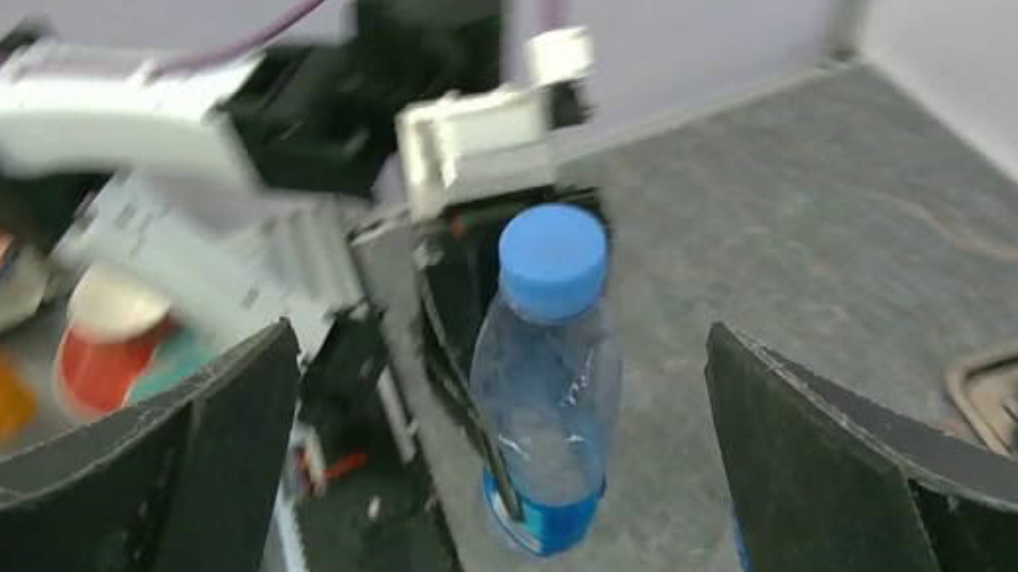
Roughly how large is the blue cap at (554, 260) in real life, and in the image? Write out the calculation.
Real span: about 3.5 cm
Opposite edges: (554, 205), (554, 321)
Span in pixels = 321 - 205 = 116 px
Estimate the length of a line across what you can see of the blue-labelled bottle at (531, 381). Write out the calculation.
Real span: about 5.8 cm
Opposite edges: (471, 389), (622, 371)
Span in pixels = sqrt((622 - 471)^2 + (389 - 371)^2) = 152 px
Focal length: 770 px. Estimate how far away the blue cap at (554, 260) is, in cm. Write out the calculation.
Depth = focal length * real span / span in pixels = 770 * 3.5 / 116 = 23.2 cm
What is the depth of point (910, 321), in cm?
74.0
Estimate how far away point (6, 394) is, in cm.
72.7
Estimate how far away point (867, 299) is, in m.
0.76
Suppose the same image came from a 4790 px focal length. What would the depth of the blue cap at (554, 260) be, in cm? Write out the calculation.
Depth = focal length * real span / span in pixels = 4790 * 3.5 / 116 = 144.5 cm
